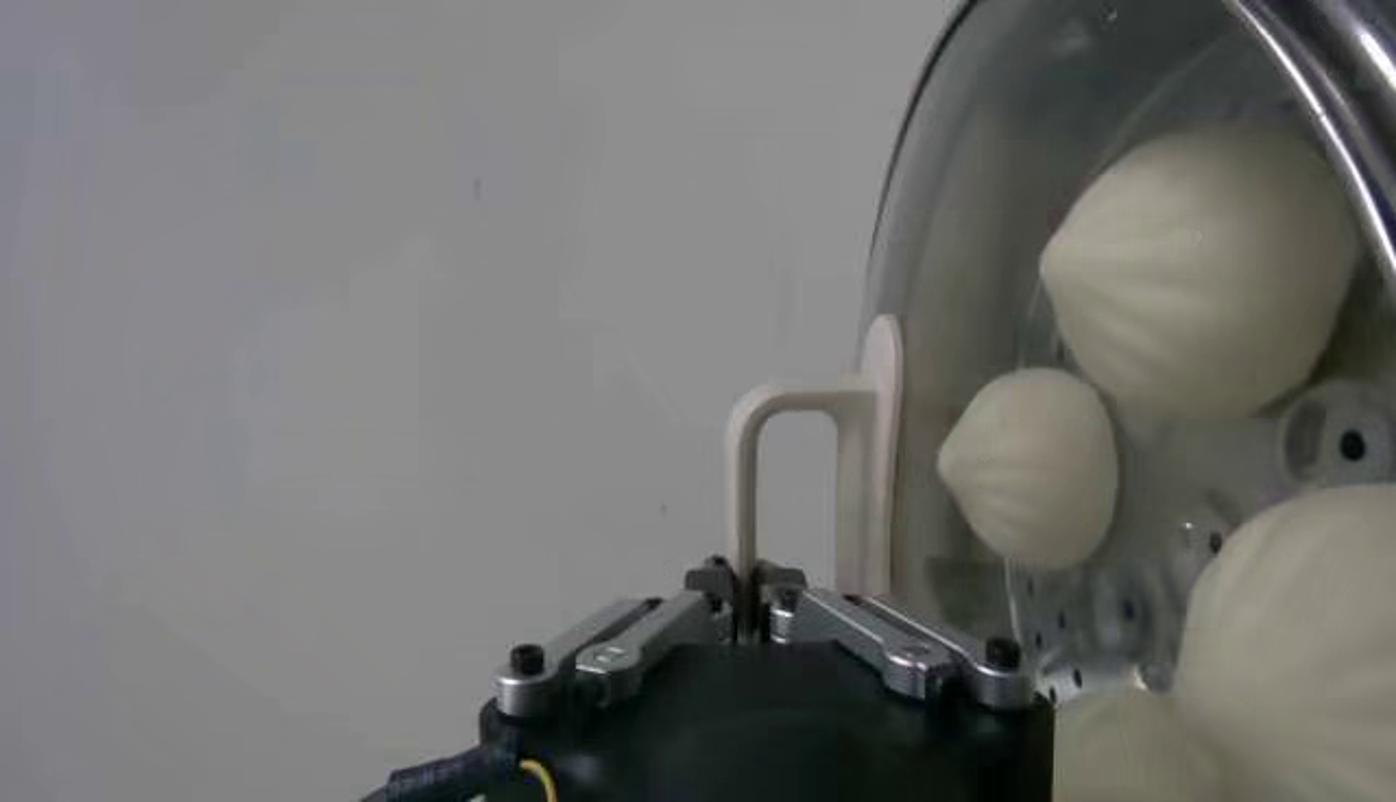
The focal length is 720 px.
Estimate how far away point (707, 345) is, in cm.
50.8
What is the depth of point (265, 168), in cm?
48.9
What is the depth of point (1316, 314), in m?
0.17
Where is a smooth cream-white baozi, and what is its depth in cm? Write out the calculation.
Position in the image: (1030, 471)
Endpoints: (988, 384), (1090, 554)
Apparent size = sqrt((1090 - 988)^2 + (554 - 384)^2) = 198 px
Actual size ≈ 7.3 cm
Distance from the camera = focal length * actual size / apparent size = 720 * 7.3 / 198 = 26.5 cm
